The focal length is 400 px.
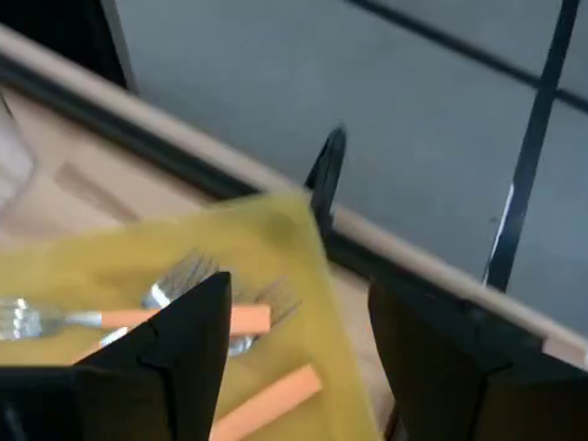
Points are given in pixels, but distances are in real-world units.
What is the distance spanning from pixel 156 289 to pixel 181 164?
0.313 ft

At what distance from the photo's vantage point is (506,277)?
1318 mm

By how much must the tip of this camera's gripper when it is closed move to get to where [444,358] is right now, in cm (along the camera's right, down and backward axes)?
(2.4, 0.5, 3.8)

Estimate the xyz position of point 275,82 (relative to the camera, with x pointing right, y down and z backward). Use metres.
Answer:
(-0.070, -0.485, -1.400)

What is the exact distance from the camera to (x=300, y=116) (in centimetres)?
136.9

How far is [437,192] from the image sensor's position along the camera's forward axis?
1375 mm

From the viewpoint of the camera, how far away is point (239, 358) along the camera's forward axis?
26.0 cm

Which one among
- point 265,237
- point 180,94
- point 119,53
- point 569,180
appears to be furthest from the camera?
point 569,180

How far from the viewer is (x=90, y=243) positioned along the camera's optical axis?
10.63 inches

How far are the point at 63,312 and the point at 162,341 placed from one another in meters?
0.229

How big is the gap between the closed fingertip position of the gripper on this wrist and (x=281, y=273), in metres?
0.166

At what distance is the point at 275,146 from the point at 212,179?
3.400 feet

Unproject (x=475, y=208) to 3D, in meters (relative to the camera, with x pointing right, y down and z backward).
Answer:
(0.607, -0.039, -1.384)

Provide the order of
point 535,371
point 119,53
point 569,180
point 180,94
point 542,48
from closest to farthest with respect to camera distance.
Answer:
point 535,371 < point 119,53 < point 180,94 < point 569,180 < point 542,48

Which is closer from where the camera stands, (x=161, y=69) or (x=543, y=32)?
(x=161, y=69)

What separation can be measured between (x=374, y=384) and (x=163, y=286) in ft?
0.505

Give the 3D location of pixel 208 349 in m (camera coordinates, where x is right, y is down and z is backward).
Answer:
(-0.017, 0.026, -0.079)

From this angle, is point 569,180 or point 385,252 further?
point 569,180

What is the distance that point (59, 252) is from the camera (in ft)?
0.867

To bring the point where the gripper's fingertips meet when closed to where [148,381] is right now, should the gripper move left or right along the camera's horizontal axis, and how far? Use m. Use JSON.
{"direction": "left", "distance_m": 0.021}

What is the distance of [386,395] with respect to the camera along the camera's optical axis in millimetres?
260

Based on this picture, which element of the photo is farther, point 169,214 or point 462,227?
point 462,227

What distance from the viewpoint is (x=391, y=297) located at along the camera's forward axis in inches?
3.61

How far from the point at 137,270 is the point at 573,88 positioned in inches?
76.88

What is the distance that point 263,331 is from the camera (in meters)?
0.258

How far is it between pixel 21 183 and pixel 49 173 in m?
0.021

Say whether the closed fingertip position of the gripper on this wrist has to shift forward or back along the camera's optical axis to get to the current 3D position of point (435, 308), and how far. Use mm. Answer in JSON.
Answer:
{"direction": "back", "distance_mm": 25}
